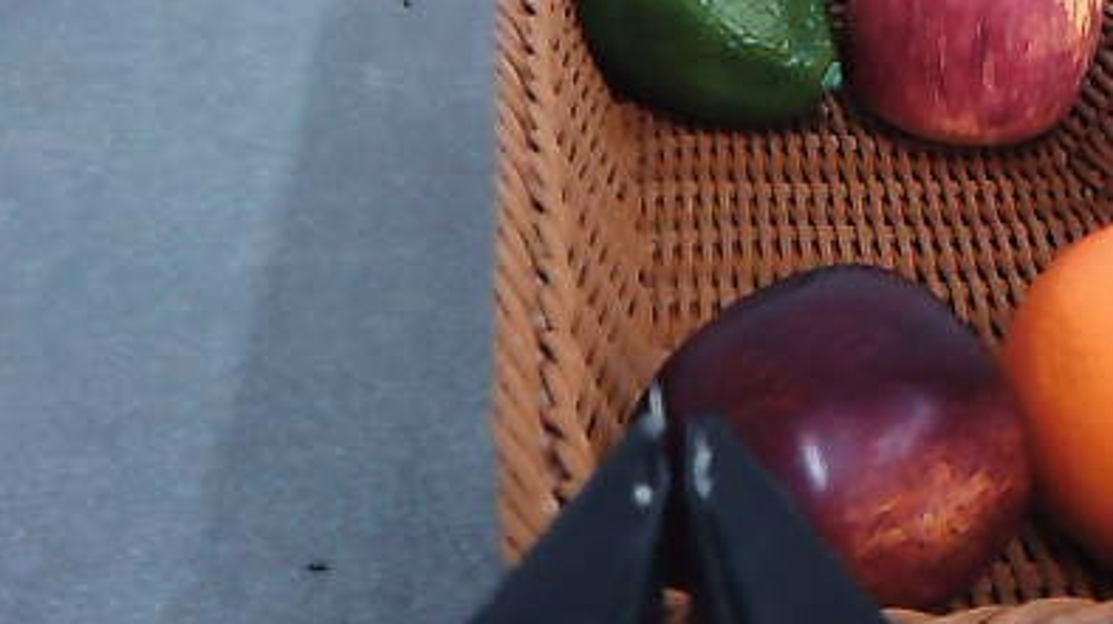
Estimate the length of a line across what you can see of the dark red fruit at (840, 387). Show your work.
Actual size: about 5.7 cm
Endpoints: (746, 300), (1003, 538)
Apparent size = sqrt((1003 - 746)^2 + (538 - 300)^2) = 350 px
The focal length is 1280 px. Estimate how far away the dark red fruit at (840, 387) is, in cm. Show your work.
Depth = focal length * actual size / apparent size = 1280 * 5.7 / 350 = 20.8 cm
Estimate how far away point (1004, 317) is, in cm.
31.5
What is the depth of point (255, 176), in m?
0.363
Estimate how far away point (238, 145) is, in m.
0.375
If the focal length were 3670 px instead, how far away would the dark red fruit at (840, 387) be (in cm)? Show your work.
Depth = focal length * actual size / apparent size = 3670 * 5.7 / 350 = 59.8 cm
